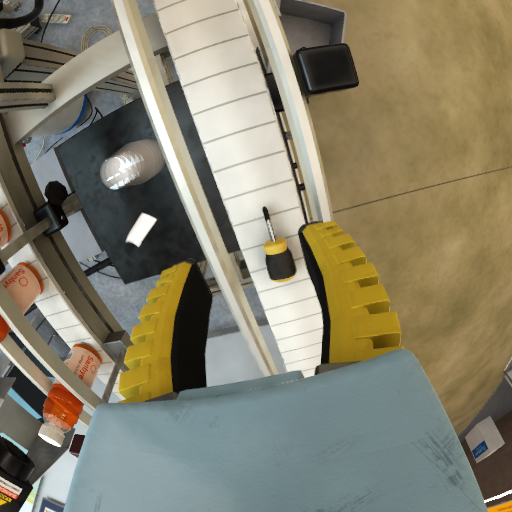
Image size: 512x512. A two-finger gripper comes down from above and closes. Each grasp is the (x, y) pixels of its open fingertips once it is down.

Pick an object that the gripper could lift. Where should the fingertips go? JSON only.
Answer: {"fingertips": [[130, 215], [154, 237]]}

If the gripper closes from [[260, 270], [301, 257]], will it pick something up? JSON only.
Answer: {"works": true}

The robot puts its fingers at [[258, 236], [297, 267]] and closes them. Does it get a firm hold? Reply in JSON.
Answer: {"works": true}

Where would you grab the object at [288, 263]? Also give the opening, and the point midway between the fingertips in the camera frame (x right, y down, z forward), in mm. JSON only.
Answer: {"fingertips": [[254, 245], [293, 235]], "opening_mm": 48, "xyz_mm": [22, -18, 315]}

